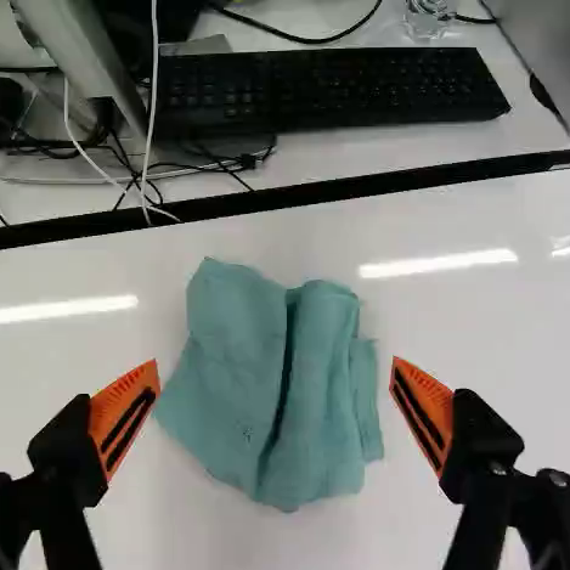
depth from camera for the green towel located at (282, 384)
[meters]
Somewhere near 0.272m.
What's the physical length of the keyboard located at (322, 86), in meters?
around 0.424m
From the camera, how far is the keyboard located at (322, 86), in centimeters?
The keyboard located at (322, 86) sits about 35.2cm away.
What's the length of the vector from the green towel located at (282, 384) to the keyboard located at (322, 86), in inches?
Around 14.0in, point to point.
